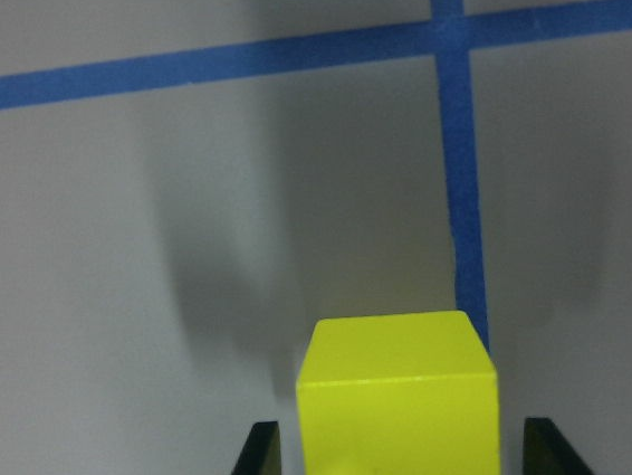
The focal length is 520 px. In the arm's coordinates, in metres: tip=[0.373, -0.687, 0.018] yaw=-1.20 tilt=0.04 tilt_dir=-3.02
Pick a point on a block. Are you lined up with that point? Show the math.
Block: at (398, 398)
Going straight down, the gripper lands at: (400, 441)
Gap right in the picture ~ -0.002 m
Gap up in the picture ~ 0.028 m
Picture right, in the arm's axes = (cos(yaw), sin(yaw)) = (cos(-1.20), sin(-1.20)) = (0.362, -0.932)
Picture up, in the arm's axes = (-sin(yaw), cos(yaw)) = (0.932, 0.362)
Move = gap right * picture right + gap up * picture up = -0.002 * (0.362, -0.932) + 0.028 * (0.932, 0.362) = (0.025, 0.012) m
Goal = tip + move = (0.373, -0.687) + (0.025, 0.012) = (0.398, -0.675) m
Distance to move = sqrt(0.025**2 + 0.012**2) = 0.028 m
Lined up (within 0.02 m)? 0.028 >= 0.02, so no
